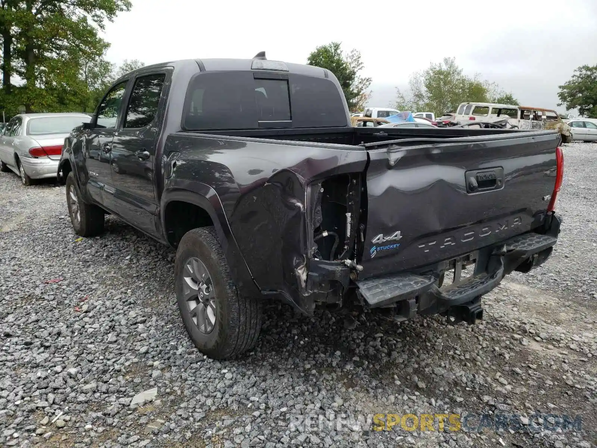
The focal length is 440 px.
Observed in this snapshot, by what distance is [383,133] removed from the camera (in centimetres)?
421

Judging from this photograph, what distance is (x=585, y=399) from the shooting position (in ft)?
8.73

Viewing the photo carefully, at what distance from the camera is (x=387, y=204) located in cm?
222

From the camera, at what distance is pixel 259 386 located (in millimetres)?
2760

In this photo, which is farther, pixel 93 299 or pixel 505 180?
pixel 93 299

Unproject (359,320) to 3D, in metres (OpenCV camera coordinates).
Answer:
(0.49, 0.77, 3.55)

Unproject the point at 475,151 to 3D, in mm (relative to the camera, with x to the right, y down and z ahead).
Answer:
(1008, -416, 2533)

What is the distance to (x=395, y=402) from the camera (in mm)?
2617

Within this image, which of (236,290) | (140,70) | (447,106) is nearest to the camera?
(236,290)

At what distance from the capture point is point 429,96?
5459cm

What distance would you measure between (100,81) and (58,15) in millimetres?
40604

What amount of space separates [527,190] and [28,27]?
29.0 m

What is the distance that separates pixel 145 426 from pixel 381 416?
4.29 ft

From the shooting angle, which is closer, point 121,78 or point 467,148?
point 467,148

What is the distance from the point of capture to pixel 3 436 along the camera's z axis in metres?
2.34

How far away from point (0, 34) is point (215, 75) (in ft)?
95.1

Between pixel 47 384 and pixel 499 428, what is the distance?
8.81 ft

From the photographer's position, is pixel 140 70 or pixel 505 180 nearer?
pixel 505 180

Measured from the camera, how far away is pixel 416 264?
2.46 meters

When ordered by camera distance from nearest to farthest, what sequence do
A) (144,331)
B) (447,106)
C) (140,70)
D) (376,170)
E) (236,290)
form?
1. (376,170)
2. (236,290)
3. (144,331)
4. (140,70)
5. (447,106)

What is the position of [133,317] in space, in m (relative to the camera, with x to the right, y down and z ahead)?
(-1.35, 0.77, 3.63)

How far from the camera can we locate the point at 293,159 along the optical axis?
7.30ft

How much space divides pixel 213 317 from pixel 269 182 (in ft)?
3.59
